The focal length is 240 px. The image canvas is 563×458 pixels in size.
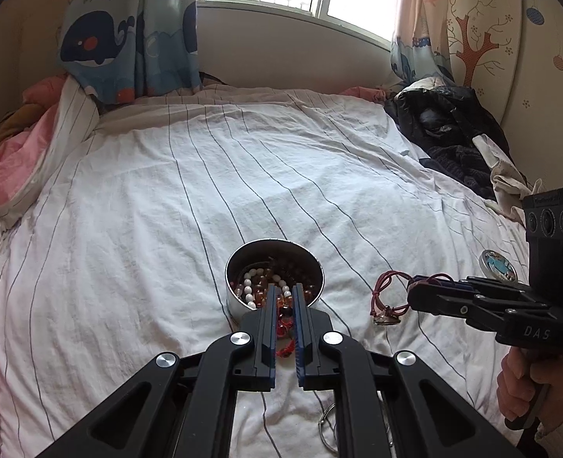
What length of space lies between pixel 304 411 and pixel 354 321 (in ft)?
0.348

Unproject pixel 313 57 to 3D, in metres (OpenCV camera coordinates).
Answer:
(0.152, -0.804, 0.914)

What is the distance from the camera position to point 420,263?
0.303 metres

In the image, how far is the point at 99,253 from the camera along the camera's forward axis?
0.233m

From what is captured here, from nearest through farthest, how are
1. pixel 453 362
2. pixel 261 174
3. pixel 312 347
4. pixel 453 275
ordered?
pixel 312 347, pixel 453 362, pixel 453 275, pixel 261 174

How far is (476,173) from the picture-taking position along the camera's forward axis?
550 millimetres

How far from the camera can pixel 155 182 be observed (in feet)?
1.257

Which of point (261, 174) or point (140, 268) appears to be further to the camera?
point (261, 174)

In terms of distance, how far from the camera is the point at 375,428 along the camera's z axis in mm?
38

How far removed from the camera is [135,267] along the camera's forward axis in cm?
22.6

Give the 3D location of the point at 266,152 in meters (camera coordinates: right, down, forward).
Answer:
(-0.034, -0.175, 0.534)

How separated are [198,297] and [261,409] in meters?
0.127

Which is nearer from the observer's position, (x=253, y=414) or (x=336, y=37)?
(x=253, y=414)

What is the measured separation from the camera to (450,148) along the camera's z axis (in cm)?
61.4

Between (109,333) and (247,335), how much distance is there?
182mm

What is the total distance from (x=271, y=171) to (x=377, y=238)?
0.811 ft

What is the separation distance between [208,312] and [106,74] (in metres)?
0.821

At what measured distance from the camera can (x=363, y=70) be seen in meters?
1.042

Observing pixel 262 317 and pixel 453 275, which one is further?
pixel 453 275

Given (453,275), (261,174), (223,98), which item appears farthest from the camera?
(223,98)

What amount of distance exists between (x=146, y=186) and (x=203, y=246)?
0.612 feet

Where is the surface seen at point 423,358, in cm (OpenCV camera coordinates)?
(15.9, 14.4, 20.7)

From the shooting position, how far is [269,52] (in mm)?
830
